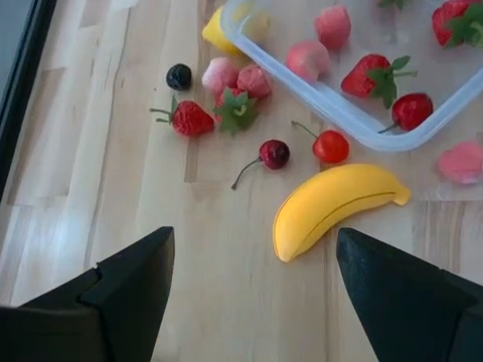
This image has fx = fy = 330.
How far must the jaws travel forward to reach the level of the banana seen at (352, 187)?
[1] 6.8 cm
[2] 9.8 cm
2
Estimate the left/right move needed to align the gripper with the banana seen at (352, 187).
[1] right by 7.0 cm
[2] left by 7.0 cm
1
